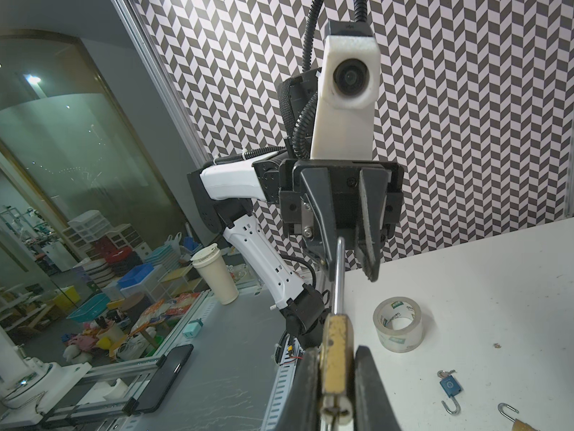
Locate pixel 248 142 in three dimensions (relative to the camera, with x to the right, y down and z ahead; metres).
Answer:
(-0.100, -0.196, 0.728)

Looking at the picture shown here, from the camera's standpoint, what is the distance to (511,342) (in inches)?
14.21

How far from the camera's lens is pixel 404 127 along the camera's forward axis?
2.015 feet

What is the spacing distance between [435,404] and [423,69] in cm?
67.5

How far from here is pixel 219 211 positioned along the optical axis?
0.497m

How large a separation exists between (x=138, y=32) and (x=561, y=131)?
108.8cm

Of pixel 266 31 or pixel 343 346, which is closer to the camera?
pixel 343 346

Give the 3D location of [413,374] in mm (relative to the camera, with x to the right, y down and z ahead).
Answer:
(235, 278, 399)

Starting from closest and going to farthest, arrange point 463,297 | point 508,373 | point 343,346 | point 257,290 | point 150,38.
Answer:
point 343,346 < point 508,373 < point 463,297 < point 150,38 < point 257,290

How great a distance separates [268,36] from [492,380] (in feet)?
2.666

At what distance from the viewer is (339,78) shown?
0.463 ft

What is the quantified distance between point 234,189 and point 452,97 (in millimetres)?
582

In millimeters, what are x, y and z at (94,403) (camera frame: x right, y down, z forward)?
(-487, 455, 691)

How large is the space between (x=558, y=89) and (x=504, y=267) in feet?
1.417

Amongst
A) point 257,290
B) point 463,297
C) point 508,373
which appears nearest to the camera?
point 508,373

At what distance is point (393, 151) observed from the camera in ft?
2.110

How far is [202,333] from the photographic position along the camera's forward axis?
78.4 centimetres

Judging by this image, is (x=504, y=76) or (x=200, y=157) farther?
(x=200, y=157)

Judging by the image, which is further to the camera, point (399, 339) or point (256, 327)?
point (256, 327)

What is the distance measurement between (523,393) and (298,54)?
2.547 ft

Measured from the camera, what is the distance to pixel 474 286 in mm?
496

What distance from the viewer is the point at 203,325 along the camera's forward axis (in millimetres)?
823

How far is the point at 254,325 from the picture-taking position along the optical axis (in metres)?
0.711
